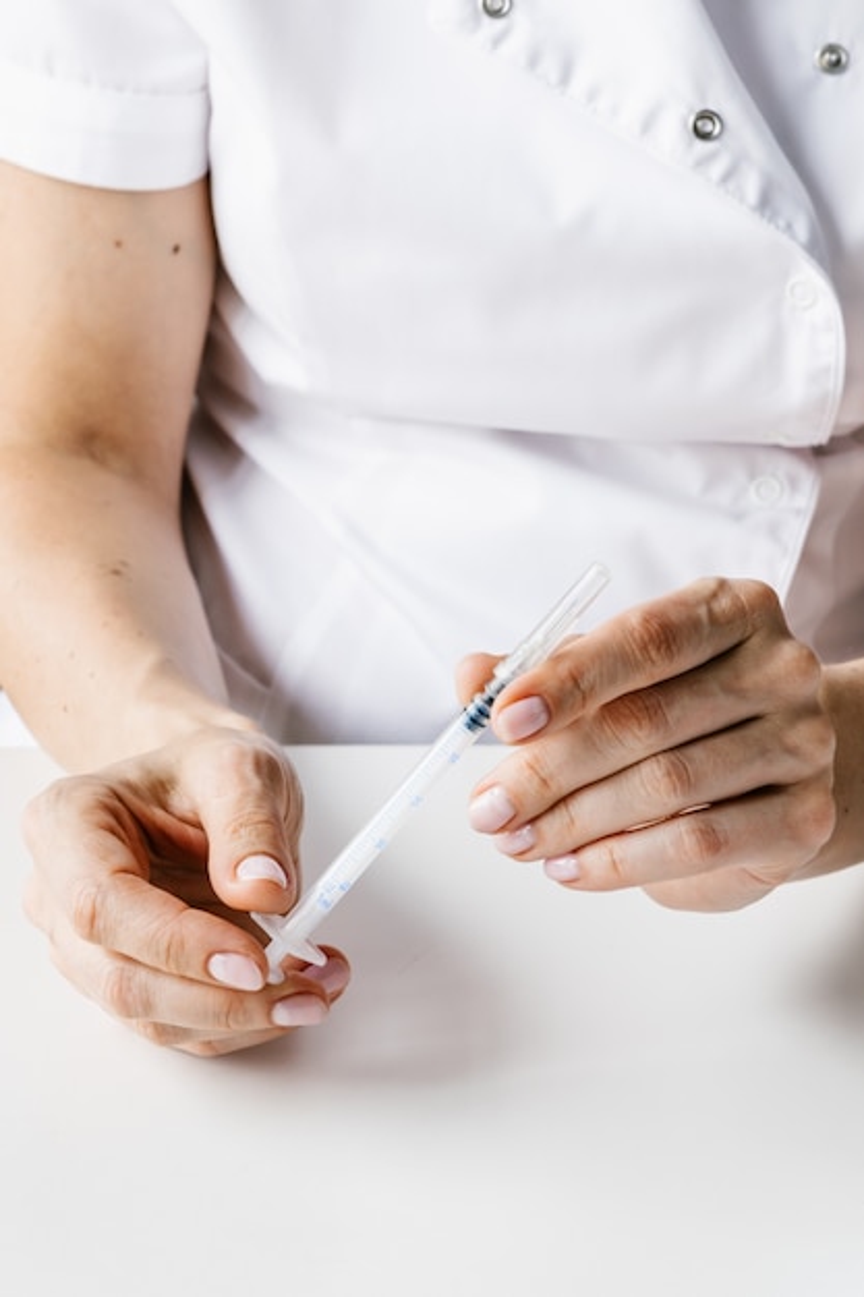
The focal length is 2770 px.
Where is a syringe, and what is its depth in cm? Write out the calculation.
Pixel: (419, 784)
Edges: (270, 978), (601, 568)
Apparent size = sqrt((601 - 270)^2 + (978 - 568)^2) = 527 px
True size ≈ 12.5 cm
Depth = focal length * true size / apparent size = 2770 * 12.5 / 527 = 65.7 cm
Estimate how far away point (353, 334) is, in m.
0.819
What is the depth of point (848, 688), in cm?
71.3
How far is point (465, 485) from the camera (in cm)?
84.1
